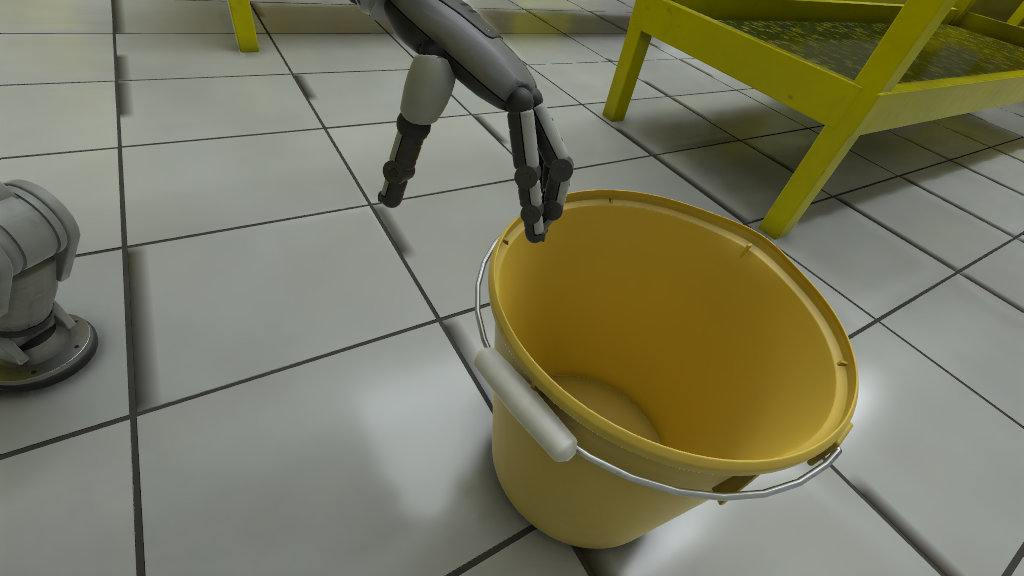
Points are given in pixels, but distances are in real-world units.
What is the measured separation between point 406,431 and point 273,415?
0.145 metres

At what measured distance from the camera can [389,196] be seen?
0.277 m

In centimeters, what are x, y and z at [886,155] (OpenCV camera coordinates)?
(112.6, -39.8, 138.3)

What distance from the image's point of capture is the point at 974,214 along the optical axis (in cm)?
117.9

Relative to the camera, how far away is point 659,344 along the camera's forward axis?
53.2 centimetres

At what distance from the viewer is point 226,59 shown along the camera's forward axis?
112.9 cm

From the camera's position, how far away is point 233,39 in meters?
1.223

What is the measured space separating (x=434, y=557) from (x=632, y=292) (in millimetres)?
334

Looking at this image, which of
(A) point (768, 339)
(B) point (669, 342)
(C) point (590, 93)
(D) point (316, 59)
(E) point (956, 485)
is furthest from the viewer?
(C) point (590, 93)

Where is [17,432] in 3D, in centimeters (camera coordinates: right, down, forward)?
(-48.5, 14.2, 45.1)

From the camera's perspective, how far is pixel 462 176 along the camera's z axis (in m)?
0.918

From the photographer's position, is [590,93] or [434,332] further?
[590,93]

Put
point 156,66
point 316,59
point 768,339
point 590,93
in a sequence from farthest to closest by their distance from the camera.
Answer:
point 590,93, point 316,59, point 156,66, point 768,339

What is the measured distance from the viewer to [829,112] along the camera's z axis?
79.1cm

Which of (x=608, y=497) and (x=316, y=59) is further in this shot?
(x=316, y=59)

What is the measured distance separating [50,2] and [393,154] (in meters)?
1.625

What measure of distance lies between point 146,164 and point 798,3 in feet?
5.457

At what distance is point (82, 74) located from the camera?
96.7cm

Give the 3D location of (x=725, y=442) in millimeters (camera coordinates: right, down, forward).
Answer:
(204, 147, 439)

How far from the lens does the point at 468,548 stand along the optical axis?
17.40 inches

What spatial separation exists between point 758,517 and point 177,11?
1787 mm

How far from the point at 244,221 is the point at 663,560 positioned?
2.405 ft
